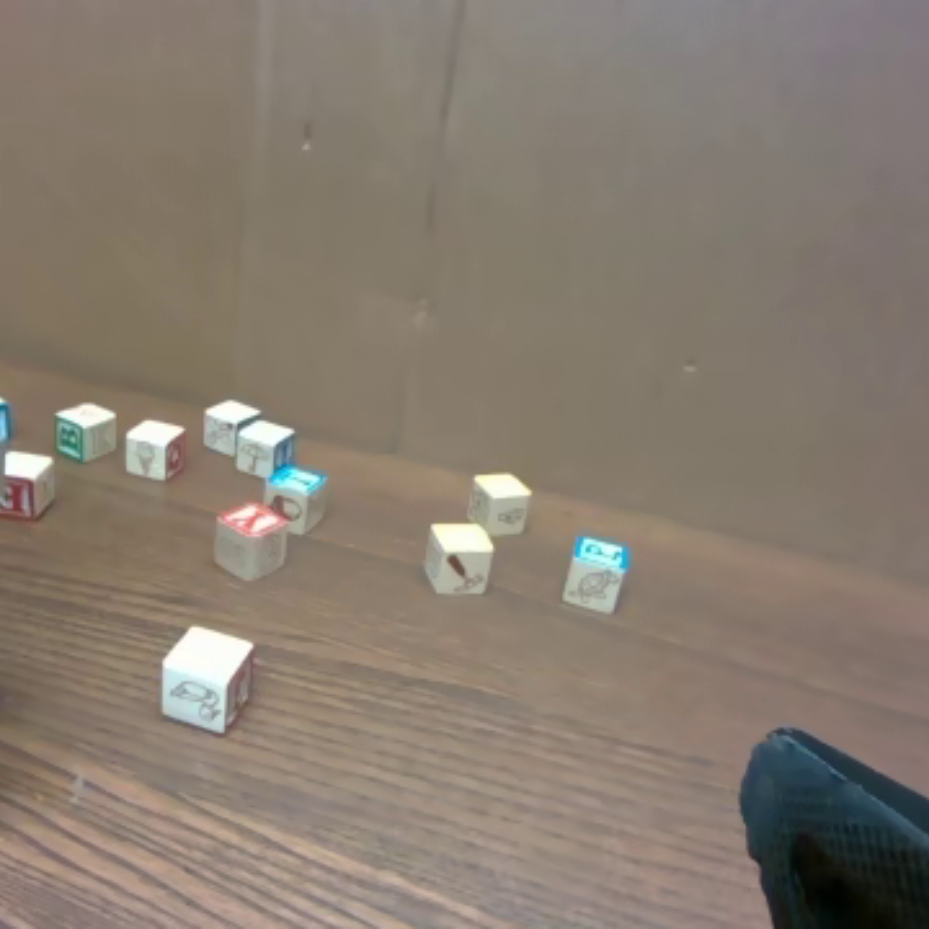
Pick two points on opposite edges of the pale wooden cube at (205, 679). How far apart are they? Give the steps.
Real span ≈ 3.9 cm
Edge pixels: (192, 722), (220, 633)
Span in pixels = √((220 - 192)² + (722 - 633)²) = 93 px
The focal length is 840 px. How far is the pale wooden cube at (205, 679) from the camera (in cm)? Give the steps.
Distance = focal length × real span / span in pixels = 840 × 3.9 / 93 = 35.2 cm
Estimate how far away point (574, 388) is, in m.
0.596
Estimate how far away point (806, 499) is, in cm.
57.0
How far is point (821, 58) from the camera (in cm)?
48.2
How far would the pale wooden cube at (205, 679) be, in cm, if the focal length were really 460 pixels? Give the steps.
Distance = focal length × real span / span in pixels = 460 × 3.9 / 93 = 19.3 cm
